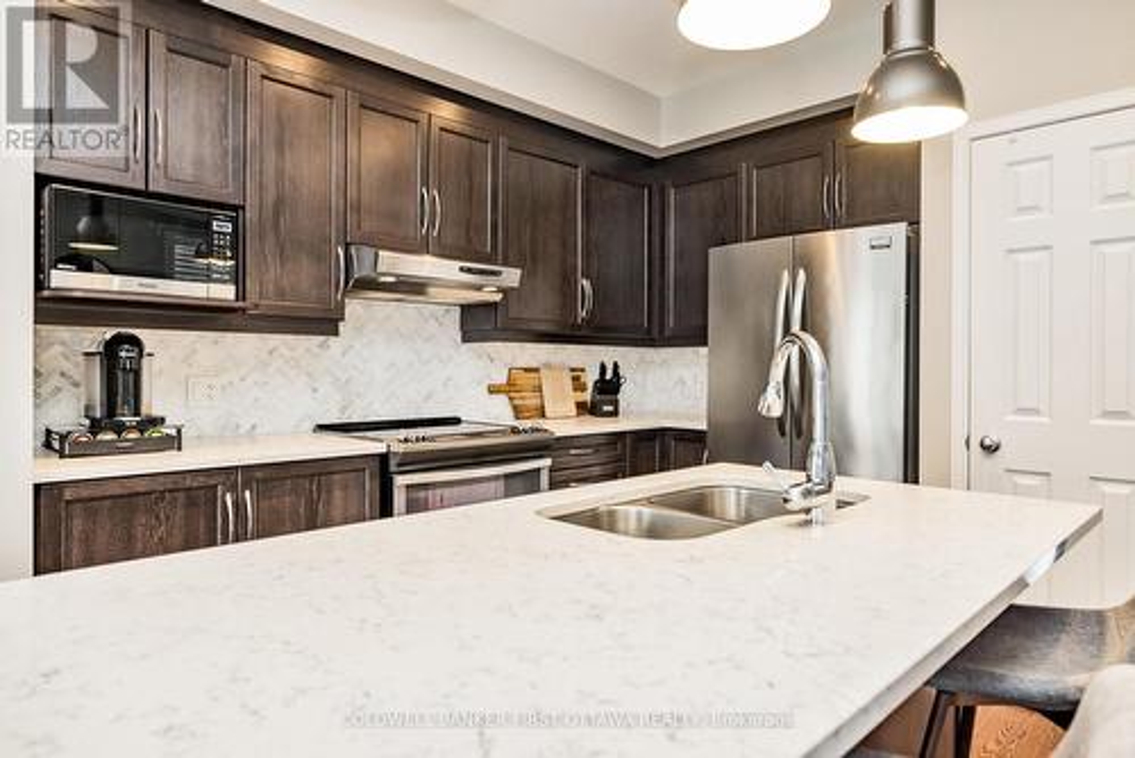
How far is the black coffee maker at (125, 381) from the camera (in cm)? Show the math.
Endpoints: (123, 331), (123, 432)
Physical span: about 34.0 cm
Span in the image = 432 - 331 = 101 px
Focal length: about 740 px
Distance from the camera = focal length * physical span / span in the image = 740 * 34.0 / 101 = 249.1 cm
